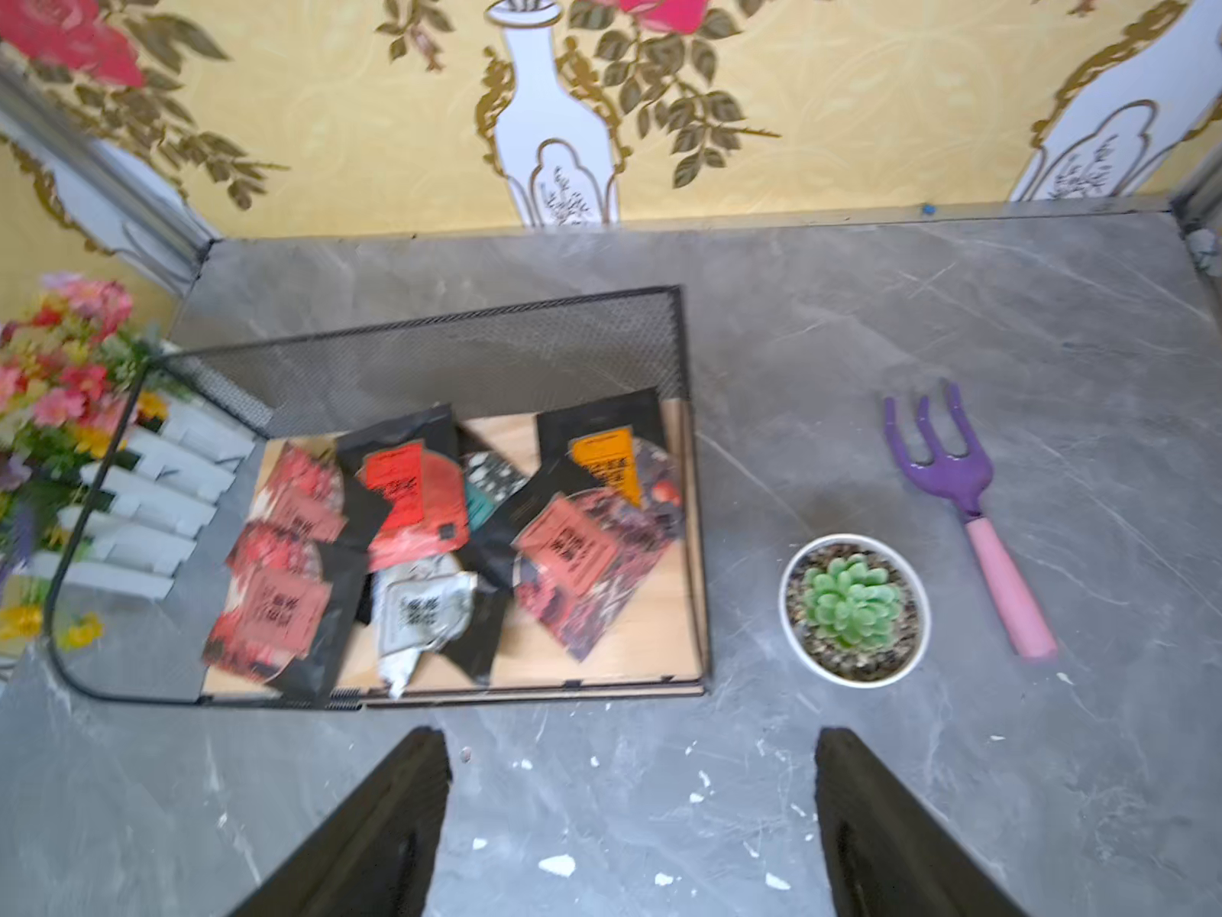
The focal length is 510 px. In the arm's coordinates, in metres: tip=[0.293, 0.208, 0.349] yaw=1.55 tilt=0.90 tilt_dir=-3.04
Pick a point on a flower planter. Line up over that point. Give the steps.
Flower planter: at (868, 666)
Spot straight below the gripper: (687, 724)
Error right in the image ≈ 0.119 m
Error up in the image ≈ 0.034 m
Image right, in the arm's axes = (cos(yaw), sin(yaw)) = (cos(1.55), sin(1.55)) = (0.021, 1.000)
Image up, in the arm's axes = (-sin(yaw), cos(yaw)) = (-1.000, 0.021)
Move = error right · image right + error up · image up = 0.119 · (0.021, 1.000) + 0.034 · (-1.000, 0.021) = (-0.032, 0.120) m
New position = tip + move = (0.293, 0.208) + (-0.032, 0.120) = (0.261, 0.328) m
Length of the move = √((-0.032)² + 0.120²) = 0.124 m
Lined up before moving (within 0.02 m)? 0.124 ≥ 0.02, so no
